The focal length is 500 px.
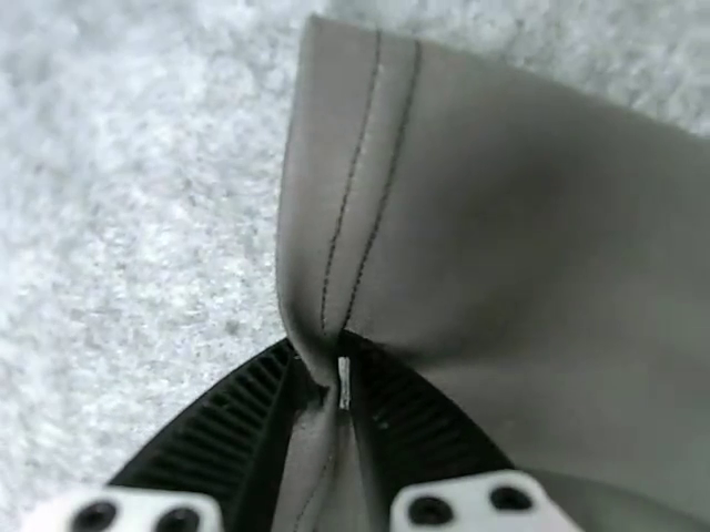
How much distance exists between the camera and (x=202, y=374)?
11.5 cm

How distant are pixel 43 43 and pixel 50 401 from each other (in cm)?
8.3

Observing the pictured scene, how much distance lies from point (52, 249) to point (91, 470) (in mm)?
71

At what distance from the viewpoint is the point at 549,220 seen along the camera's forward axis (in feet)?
0.32

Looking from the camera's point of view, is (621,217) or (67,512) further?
(621,217)

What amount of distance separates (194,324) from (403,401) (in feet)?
0.15

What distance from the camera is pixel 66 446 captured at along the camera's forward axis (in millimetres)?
131

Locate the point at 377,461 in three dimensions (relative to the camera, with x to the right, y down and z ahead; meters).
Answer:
(0.006, 0.034, 0.084)

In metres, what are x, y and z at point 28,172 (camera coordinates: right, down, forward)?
(-0.057, -0.016, 0.092)

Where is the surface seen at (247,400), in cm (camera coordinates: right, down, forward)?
(-1.8, 2.8, 9.9)

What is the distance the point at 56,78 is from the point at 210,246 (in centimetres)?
3.7

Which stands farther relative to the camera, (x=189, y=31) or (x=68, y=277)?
(x=68, y=277)

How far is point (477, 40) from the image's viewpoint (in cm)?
8.1

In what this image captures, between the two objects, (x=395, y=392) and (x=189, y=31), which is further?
(x=395, y=392)

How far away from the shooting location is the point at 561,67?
0.268 ft

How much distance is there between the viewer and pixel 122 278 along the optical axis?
0.330 feet

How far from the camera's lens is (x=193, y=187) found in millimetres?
91

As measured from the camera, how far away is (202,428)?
0.09 m

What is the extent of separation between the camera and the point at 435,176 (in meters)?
0.09

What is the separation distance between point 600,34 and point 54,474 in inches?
6.42
